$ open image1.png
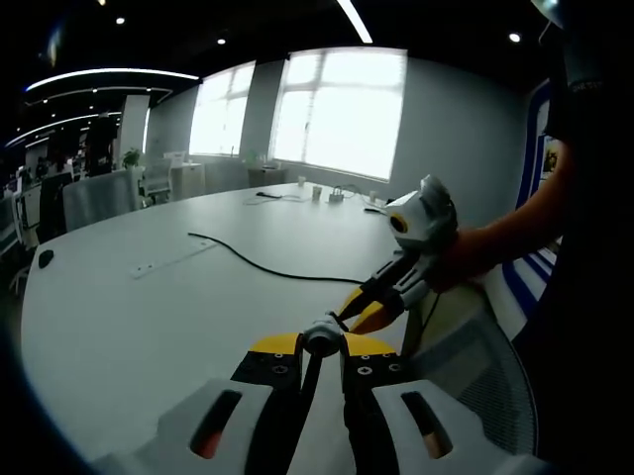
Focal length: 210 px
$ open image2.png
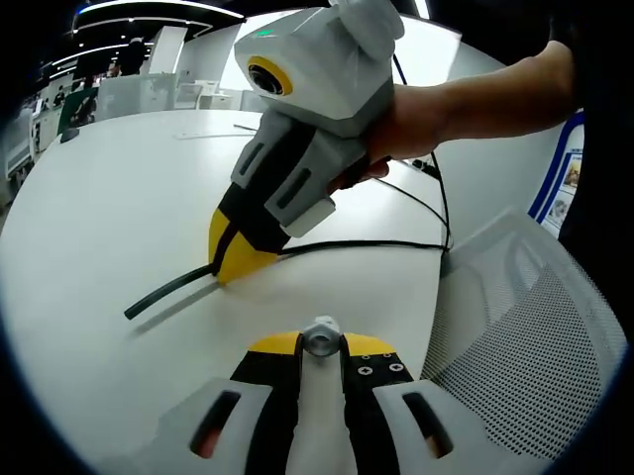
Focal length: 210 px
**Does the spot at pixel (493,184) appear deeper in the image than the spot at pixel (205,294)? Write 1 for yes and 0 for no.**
1

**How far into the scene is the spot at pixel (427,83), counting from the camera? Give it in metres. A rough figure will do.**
1.8 meters.

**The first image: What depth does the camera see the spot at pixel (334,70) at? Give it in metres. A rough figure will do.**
2.2 meters.

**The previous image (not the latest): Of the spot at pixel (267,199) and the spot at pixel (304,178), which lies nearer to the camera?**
The spot at pixel (267,199).

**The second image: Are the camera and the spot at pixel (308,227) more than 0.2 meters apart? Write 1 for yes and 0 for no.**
0

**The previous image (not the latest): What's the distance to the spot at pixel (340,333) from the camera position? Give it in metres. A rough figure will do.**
0.1 meters.

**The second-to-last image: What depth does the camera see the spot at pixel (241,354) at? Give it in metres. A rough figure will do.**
0.3 meters.

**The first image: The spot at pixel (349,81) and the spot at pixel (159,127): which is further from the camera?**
The spot at pixel (159,127).

